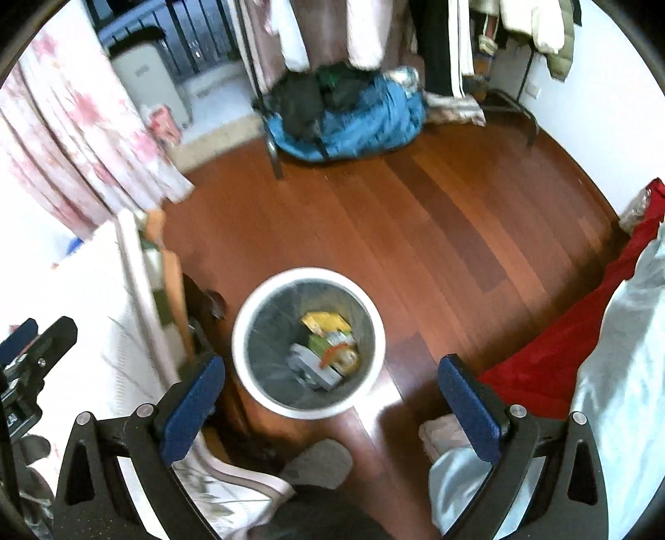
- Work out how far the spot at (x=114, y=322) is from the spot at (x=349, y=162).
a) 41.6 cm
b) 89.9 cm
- b
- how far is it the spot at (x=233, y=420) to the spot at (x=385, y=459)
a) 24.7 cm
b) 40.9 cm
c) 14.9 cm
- b
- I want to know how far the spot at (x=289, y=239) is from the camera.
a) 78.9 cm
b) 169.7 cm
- a
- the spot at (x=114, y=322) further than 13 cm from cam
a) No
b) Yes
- b
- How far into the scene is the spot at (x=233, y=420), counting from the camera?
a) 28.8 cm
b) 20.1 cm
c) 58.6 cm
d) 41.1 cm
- c
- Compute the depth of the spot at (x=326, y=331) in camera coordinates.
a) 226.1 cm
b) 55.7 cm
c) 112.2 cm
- b
